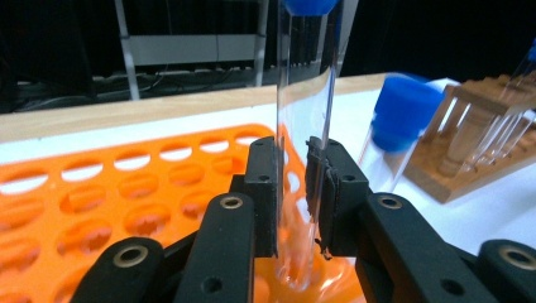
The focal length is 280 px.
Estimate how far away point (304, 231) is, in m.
0.08
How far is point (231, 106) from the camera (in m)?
0.36
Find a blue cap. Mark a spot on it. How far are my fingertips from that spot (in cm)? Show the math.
Where the fingertips would meet: at (291, 170), depth ≈ 11.4 cm
Blue cap: at (410, 99), depth ≈ 6.9 cm
Ahead = object depth − fingertip depth = 6.9 − 11.4 = -4.5 cm
Right of the fingertips ≈ 2.7 cm
Down from the fingertips ≈ -2.1 cm
Distance = √(ahead² + right² + down²) = √((-4.5)² + 2.7² + (-2.1)²) = 5.7 cm
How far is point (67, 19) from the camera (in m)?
1.17
